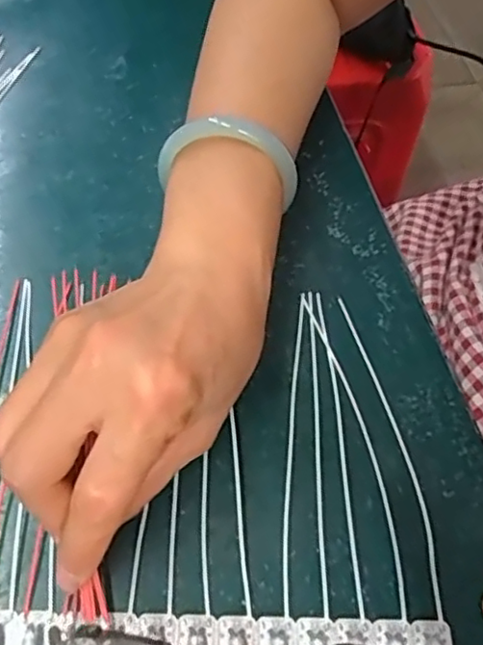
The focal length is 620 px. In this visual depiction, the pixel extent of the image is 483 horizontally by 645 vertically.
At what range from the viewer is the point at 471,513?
11.20 inches

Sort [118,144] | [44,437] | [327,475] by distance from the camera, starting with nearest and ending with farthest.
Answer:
[44,437] < [327,475] < [118,144]

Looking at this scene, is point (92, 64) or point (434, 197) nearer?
point (92, 64)

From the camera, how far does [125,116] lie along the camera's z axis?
36.4 cm

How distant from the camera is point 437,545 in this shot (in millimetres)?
278

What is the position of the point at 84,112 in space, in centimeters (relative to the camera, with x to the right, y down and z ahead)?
(-9.6, -12.8, 36.0)

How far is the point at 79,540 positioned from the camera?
0.227 meters

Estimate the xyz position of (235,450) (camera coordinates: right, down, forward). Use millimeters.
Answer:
(-3, 54, 285)

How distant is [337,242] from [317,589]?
0.166 m

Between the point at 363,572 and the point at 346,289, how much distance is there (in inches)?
5.11

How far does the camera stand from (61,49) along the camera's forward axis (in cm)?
38.2

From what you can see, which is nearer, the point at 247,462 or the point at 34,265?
the point at 247,462

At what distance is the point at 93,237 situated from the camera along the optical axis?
0.324m

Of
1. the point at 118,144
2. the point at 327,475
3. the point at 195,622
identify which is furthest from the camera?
the point at 118,144

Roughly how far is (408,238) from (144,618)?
29.3 centimetres

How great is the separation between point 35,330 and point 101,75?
0.579 ft

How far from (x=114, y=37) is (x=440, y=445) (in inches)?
12.46

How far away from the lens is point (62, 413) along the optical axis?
0.217 meters

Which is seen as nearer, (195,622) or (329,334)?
(195,622)

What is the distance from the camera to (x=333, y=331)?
1.028 feet

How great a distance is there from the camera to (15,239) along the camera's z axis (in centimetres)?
31.7

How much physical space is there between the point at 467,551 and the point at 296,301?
0.424ft

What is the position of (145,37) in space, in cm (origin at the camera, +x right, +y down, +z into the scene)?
(-6.5, -19.3, 39.6)
